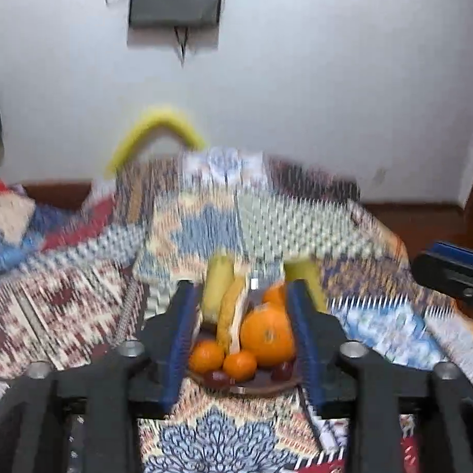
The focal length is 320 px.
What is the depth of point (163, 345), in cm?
8.0
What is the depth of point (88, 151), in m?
1.424
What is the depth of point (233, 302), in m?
0.334
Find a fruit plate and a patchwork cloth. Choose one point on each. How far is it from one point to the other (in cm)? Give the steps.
Fruit plate: pixel (262, 385), depth ≈ 27.7 cm
Patchwork cloth: pixel (224, 168), depth ≈ 70.6 cm
Offset across the image ≈ 27.1 cm
Depth offset = 70.6 − 27.7 = 42.9 cm
Total distance = √(offset across the image² + depth offset²) = √(27.1² + 42.9²) = 50.7 cm
